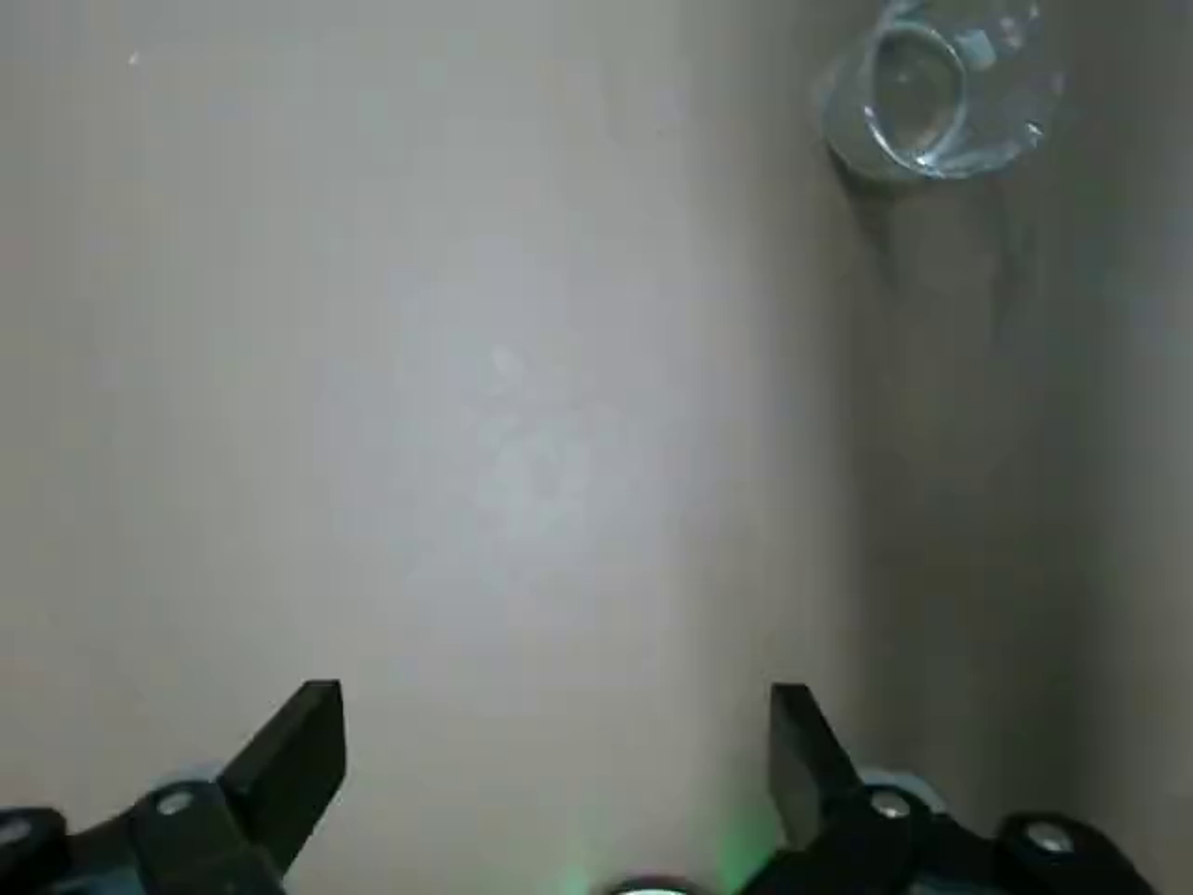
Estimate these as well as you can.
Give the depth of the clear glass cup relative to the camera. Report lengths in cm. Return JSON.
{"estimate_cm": 44.2}

